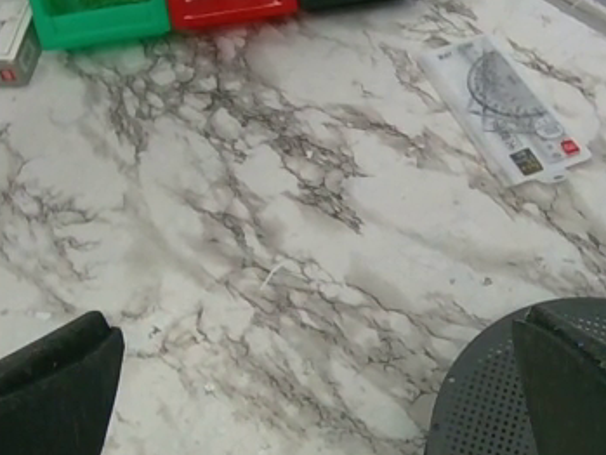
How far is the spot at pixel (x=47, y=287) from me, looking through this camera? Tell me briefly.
Looks like 52.7cm.
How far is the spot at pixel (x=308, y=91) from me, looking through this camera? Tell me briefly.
Looks like 62.6cm.
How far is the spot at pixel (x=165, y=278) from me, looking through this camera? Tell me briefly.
Looks like 52.2cm.
